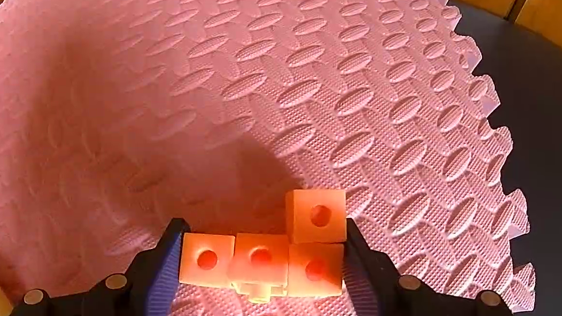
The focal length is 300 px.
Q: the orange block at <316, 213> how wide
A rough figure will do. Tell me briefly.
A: Probably around 22 millimeters.
